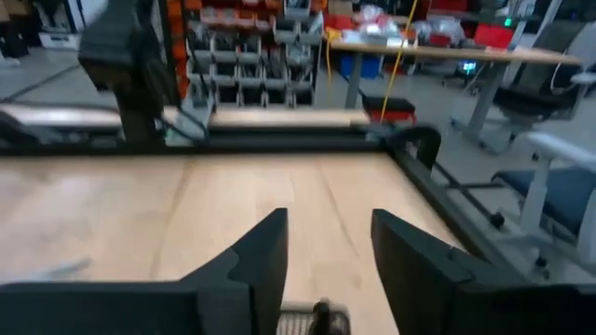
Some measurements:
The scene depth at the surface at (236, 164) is 41.6 centimetres.
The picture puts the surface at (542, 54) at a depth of 228.8 centimetres.
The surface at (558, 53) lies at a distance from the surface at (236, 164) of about 310.0 centimetres.
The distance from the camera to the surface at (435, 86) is 408.5 centimetres.
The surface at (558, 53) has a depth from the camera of 241.4 centimetres.
